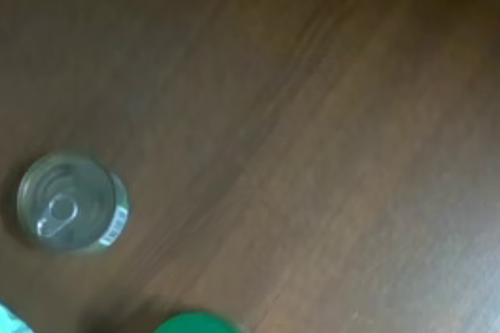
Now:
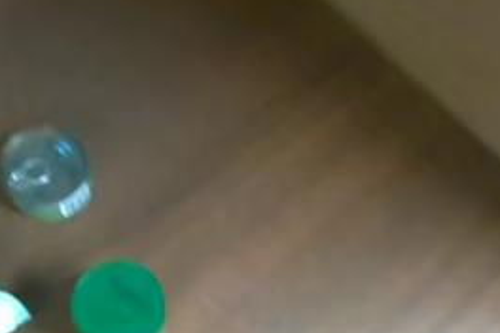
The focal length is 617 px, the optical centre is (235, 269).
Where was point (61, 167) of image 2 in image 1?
[86, 195]
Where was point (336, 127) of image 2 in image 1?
[395, 32]
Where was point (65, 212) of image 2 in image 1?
[107, 242]
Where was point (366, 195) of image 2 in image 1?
[452, 114]
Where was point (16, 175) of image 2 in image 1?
[41, 221]
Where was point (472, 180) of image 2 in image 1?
out of view
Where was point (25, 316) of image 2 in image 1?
out of view
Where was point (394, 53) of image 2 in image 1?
out of view
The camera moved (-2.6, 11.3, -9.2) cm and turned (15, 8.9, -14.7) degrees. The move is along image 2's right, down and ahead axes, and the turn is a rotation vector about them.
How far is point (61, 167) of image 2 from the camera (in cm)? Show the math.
Same point in image 1: (86, 195)
Lens distortion: small
Corrected for the turn = (86, 195) rotated by (-15, -8.9, 14.7) degrees = (-14, 306)
Shift in y = 306 - 167 = 139 px
Pixels from centre = 306 - 269 = 37 px
Depth = (focal length × move down - pixels from centre × move ahead) / shift = (617 × 11.3 - 37 × (-9.2)) / 139 = (6972.1 - (-340.4)) / 139 = 7312.5 / 139 = 52.6 cm
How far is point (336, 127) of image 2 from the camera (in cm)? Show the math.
Same point in image 1: (395, 32)
Lens distortion: small
Corrected for the turn = (395, 32) rotated by (-15, -8.9, 14.7) degrees = (321, 239)
Shift in y = 239 - 127 = 112 px
Pixels from centre = 239 - 269 = -30 px
Depth = (focal length × move down - pixels from centre × move ahead) / shift = (617 × 11.3 - (-30) × (-9.2)) / 112 = (6972.1 - 276) / 112 = 6696.1 / 112 = 59.8 cm
